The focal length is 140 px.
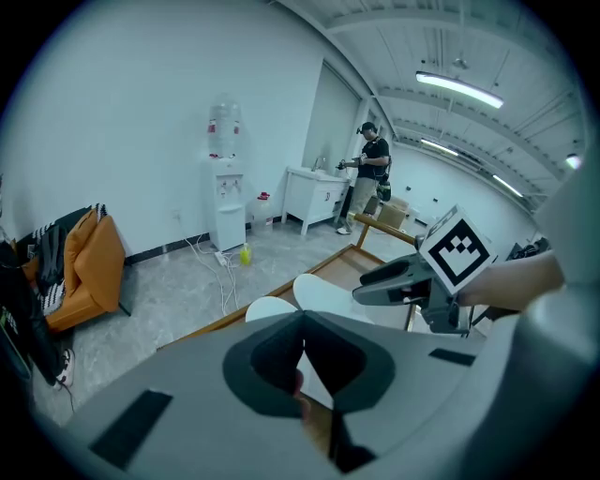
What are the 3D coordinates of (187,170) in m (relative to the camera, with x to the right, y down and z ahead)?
(-0.953, -0.605, 0.943)

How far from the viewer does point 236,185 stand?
111.1 cm

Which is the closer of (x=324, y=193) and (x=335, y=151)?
(x=324, y=193)

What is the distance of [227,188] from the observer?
3.503 ft

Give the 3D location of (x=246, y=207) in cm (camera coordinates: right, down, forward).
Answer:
(-62.2, -39.3, 158.0)

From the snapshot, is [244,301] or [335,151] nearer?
[244,301]

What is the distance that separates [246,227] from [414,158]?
5.75 m

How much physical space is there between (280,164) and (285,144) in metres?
0.25

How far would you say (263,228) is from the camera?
1.66m

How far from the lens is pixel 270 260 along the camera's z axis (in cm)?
137.3

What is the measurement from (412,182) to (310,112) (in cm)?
461.7

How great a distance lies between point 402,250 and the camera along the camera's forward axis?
2145mm

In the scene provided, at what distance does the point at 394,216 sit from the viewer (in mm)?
2818

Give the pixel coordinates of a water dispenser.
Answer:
(226, 202)

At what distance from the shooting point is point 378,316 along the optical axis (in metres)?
0.30

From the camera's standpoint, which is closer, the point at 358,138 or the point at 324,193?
the point at 324,193

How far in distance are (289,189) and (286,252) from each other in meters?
0.88

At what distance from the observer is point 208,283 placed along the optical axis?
986 millimetres

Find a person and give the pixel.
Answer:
(374,173)
